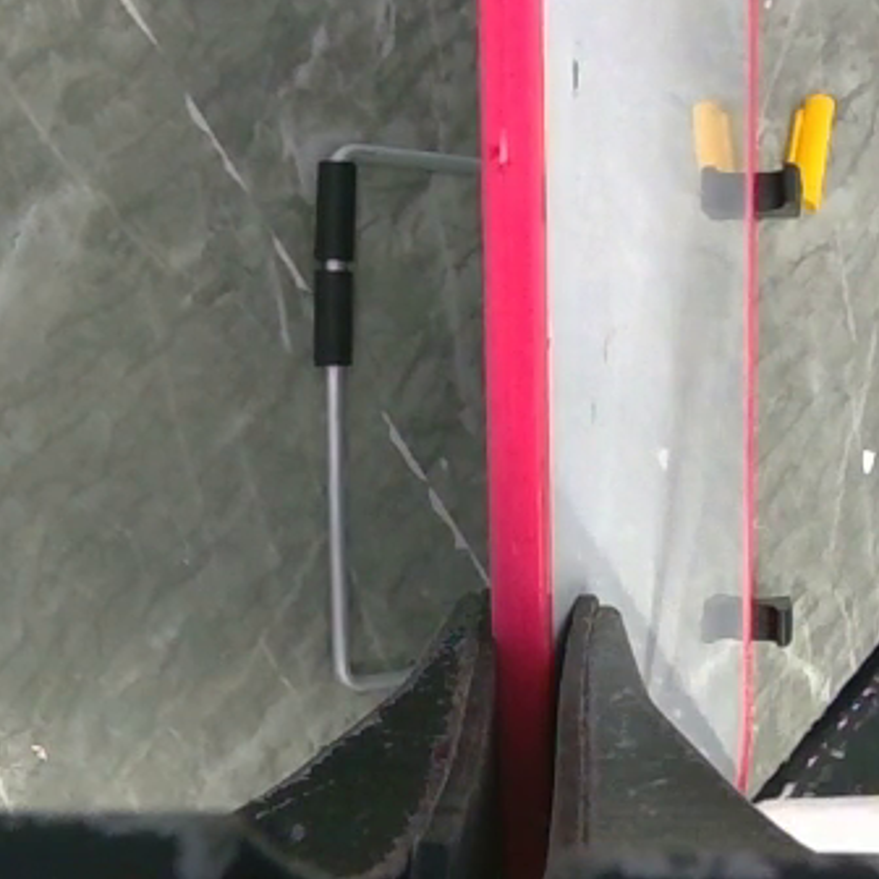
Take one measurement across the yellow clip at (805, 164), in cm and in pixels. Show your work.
Physical size: about 4.1 cm
Opposite edges: (800, 204), (816, 95)
Size in pixels = sqrt((816 - 800)^2 + (204 - 95)^2) = 110 px
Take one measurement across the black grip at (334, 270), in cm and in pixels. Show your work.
Physical size: about 5.5 cm
Opposite edges: (334, 160), (334, 364)
Size in pixels = 364 - 160 = 204 px
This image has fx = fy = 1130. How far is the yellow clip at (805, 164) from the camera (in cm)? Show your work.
Depth = focal length * physical size / size in pixels = 1130 * 4.1 / 110 = 42.1 cm
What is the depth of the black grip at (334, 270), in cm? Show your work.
Depth = focal length * physical size / size in pixels = 1130 * 5.5 / 204 = 30.5 cm
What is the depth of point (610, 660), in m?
0.12
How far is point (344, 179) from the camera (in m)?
0.31
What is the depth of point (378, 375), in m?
0.32
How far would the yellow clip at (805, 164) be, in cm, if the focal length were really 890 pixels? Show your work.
Depth = focal length * physical size / size in pixels = 890 * 4.1 / 110 = 33.2 cm
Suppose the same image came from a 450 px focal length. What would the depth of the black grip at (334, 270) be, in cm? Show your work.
Depth = focal length * physical size / size in pixels = 450 * 5.5 / 204 = 12.1 cm
